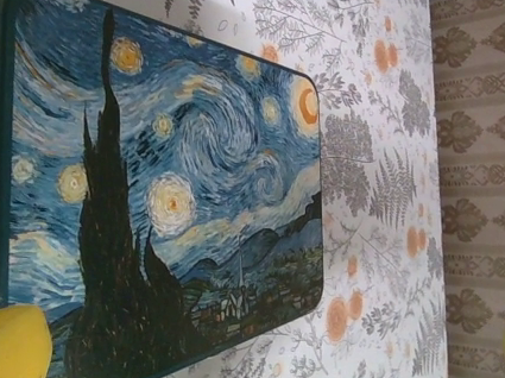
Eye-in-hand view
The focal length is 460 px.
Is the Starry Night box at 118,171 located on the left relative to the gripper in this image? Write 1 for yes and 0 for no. 1
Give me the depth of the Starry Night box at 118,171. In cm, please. about 15.3 cm
